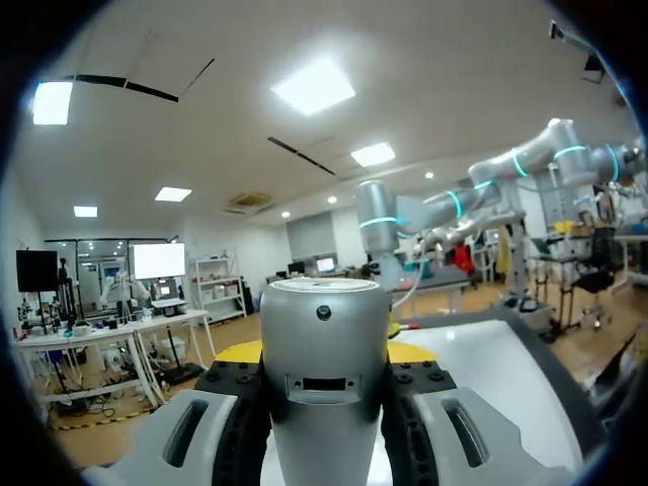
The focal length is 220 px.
1. Camera-to-spot at (459, 327) range? (Unit: m) Digits only.
0.58
2. Estimate the extra distance from the camera to the spot at (292, 201) compared with the spot at (420, 151). (Unit: m) Digits only.
1.69
3. whats closer to the camera the spot at (256, 239) or the spot at (189, 141)
spot at (189, 141)
4. Given 7.8 m, is the spot at (225, 244) nearer the camera than that?
yes
